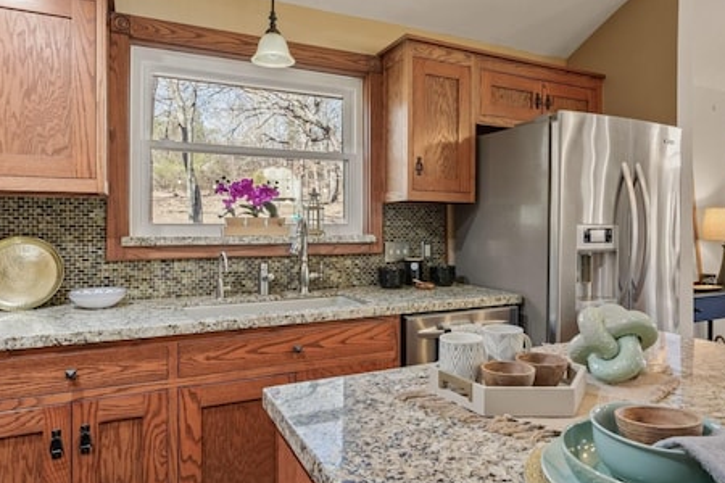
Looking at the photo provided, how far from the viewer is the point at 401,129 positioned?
277 centimetres

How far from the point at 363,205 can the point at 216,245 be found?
0.85 m

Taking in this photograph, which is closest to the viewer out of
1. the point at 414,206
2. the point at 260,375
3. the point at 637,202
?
the point at 260,375

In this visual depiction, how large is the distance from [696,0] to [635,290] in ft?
6.77

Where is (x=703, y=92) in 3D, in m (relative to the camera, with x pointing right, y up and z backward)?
(2.98, 1.30, -4.46)

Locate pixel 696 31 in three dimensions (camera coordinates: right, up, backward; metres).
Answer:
(2.39, 1.50, -3.64)

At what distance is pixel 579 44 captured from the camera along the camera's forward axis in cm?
346

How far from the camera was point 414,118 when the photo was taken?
274cm

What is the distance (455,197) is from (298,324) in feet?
3.93

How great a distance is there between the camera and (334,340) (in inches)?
86.7

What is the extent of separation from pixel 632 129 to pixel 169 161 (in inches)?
91.7

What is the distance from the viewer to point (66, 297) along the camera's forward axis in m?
2.36

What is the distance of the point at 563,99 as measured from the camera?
3.15m

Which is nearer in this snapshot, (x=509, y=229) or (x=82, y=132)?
(x=82, y=132)

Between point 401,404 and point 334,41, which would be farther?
point 334,41

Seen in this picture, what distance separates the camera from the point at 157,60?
259 centimetres

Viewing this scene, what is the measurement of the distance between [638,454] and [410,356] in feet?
5.90

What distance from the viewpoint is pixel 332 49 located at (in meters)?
2.89

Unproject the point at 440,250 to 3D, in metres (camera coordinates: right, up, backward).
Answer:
(0.48, -0.05, -3.19)

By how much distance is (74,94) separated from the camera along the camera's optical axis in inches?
81.0

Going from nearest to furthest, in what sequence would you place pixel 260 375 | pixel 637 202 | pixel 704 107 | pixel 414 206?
pixel 260 375, pixel 637 202, pixel 414 206, pixel 704 107

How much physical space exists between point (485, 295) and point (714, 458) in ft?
6.76
